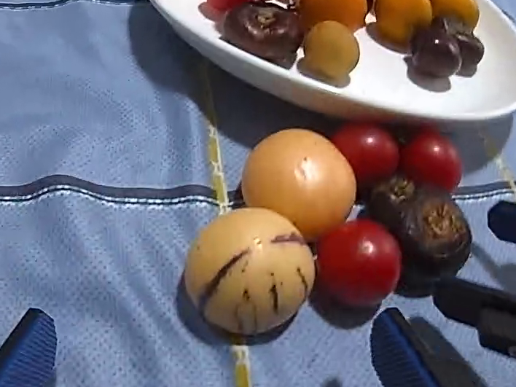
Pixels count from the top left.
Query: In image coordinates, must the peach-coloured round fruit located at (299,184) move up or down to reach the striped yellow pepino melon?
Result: Down
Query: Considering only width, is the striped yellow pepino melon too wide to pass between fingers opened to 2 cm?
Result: Yes
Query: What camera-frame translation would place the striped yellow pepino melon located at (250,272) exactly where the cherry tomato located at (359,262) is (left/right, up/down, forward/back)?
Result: Right 3.6 cm / up 0.1 cm / forward 1.0 cm
